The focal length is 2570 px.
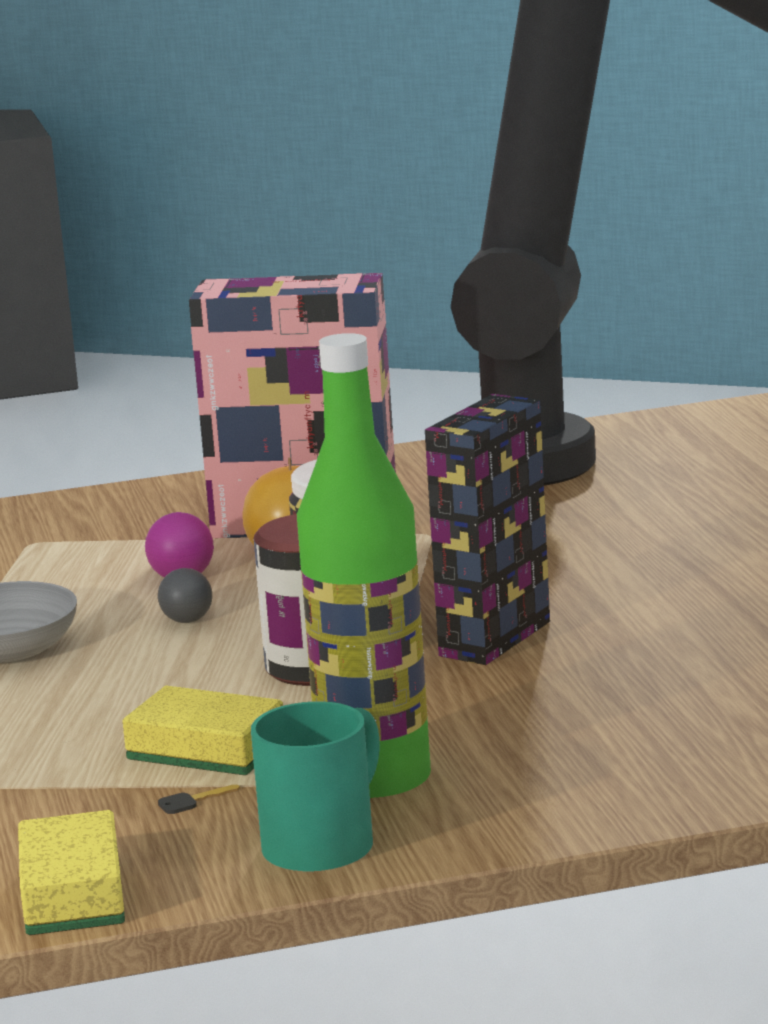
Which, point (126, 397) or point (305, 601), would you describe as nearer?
point (305, 601)

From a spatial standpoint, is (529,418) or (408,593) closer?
(408,593)

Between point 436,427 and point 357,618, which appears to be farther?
point 436,427

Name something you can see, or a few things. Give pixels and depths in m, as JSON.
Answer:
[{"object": "ball", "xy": [185, 595], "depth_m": 1.980}, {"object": "key", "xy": [189, 800], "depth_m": 1.697}]

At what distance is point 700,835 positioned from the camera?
1.610 metres

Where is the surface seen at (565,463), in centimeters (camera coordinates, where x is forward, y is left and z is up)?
(226.2, -16.0, 4.3)

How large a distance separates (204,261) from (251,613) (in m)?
3.297

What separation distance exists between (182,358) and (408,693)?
3711mm

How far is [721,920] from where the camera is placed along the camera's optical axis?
9.616 feet

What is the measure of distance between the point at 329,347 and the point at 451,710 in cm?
32.7

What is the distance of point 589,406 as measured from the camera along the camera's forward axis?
4832mm

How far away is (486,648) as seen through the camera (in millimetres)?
1884

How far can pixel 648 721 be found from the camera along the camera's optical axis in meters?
1.776

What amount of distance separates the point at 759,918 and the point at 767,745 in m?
1.253

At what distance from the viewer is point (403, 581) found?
1.650 meters

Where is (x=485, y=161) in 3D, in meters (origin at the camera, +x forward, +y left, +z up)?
(4.939, -0.195, 0.673)

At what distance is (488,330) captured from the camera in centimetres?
222.9

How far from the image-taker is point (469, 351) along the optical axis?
16.684 ft
